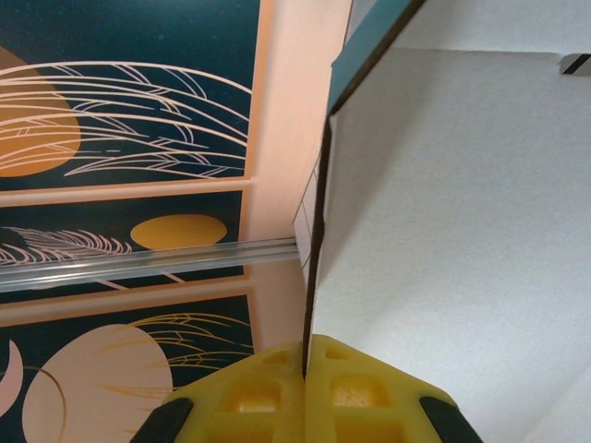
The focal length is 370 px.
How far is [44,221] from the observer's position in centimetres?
58.2

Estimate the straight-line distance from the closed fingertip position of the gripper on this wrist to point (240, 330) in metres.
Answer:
0.695

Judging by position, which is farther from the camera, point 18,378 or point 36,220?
point 18,378

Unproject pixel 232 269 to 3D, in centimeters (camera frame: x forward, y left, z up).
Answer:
(80.7, 13.9, -9.7)

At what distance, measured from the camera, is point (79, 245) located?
0.680 metres

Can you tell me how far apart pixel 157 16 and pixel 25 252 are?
0.559 m

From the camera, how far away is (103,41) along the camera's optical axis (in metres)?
0.329

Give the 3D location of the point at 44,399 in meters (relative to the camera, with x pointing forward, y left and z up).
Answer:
(0.650, 0.451, -0.313)

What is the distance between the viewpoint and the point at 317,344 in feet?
0.277

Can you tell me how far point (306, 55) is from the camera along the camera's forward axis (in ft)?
1.260

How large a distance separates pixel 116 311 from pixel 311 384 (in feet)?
2.526

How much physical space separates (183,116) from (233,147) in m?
0.087

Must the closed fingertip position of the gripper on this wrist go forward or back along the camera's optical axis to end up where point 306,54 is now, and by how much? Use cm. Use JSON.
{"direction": "forward", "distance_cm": 29.0}

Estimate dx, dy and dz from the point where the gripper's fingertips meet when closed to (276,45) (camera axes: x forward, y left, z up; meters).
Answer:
(0.273, 0.021, 0.216)

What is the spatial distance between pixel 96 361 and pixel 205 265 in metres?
0.271

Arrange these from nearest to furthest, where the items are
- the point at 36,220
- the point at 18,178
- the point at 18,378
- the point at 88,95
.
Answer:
the point at 88,95 < the point at 18,178 < the point at 36,220 < the point at 18,378

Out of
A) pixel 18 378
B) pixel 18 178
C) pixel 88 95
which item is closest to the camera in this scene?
pixel 88 95

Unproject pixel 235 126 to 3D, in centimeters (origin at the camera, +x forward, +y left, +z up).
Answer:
(46.5, 7.7, 12.6)

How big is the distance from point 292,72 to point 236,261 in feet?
1.585

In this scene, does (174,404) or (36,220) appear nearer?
(174,404)

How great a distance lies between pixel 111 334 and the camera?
71.3 cm

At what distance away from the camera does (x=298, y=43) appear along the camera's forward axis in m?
0.368

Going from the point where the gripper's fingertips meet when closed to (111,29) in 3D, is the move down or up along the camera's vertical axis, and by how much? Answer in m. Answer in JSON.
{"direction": "up", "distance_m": 0.208}

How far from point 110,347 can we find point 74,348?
0.065 m

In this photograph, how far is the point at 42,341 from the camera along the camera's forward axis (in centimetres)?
68.8

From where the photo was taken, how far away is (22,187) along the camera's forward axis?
1.625 ft

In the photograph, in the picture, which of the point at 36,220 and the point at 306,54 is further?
the point at 36,220
